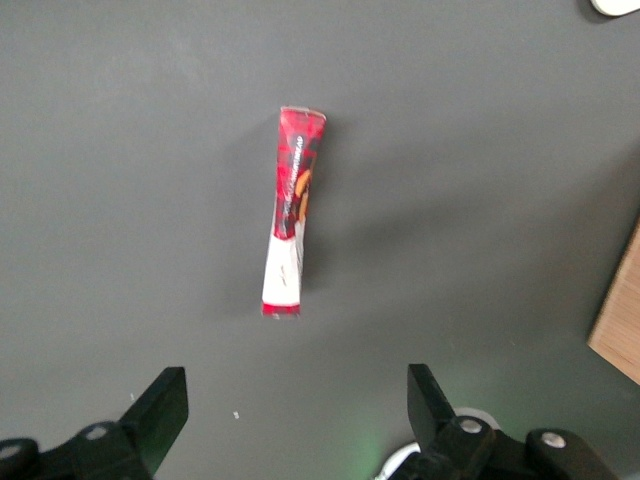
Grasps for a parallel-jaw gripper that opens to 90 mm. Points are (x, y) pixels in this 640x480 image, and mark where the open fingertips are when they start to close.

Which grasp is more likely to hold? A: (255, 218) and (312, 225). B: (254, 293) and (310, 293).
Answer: A

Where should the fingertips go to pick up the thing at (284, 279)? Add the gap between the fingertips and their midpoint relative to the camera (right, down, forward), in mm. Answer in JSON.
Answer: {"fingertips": [[262, 212], [305, 216]], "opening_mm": 43, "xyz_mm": [-40, -31, 399]}

